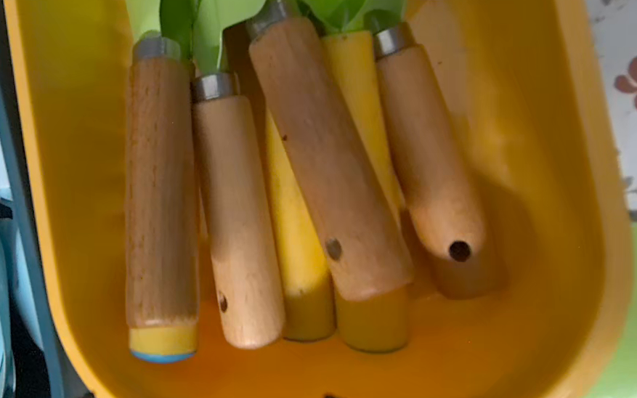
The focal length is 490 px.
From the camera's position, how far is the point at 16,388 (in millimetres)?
224

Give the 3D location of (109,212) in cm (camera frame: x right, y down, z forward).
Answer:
(-8.2, 0.5, 17.9)

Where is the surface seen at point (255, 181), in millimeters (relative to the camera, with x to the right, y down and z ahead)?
(-22, -6, 161)

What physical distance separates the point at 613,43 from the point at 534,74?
0.188 ft

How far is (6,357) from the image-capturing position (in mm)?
193

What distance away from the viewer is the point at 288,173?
16.9 cm

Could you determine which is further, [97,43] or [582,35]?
[97,43]

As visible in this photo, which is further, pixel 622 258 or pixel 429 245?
pixel 429 245

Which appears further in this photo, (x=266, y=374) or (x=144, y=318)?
(x=266, y=374)

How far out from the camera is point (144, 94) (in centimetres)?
14.8

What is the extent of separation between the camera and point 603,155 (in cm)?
12.7

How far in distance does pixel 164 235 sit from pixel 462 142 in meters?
0.112

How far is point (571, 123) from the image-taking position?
0.130 metres

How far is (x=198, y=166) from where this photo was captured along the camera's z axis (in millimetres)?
163

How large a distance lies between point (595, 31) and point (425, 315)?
0.107m

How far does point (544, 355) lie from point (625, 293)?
25 millimetres

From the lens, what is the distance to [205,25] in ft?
0.521

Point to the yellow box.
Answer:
(540, 176)
